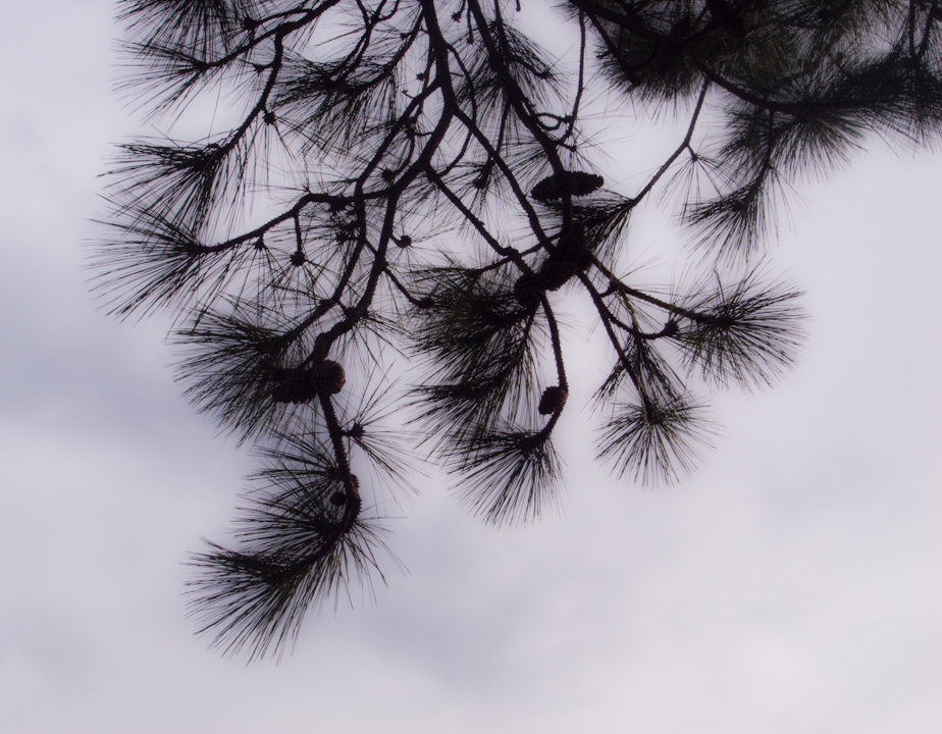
Q: Sanity check: how long is the hanging pine cone seen at <566, 186> really, in cm? Answer in JSON.
A: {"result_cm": 8.5}
Q: Please tell me the depth of the hanging pine cone seen at <566, 186> as seen from the camera. In cm, please. Answer in JSON.
A: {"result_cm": 70.0}
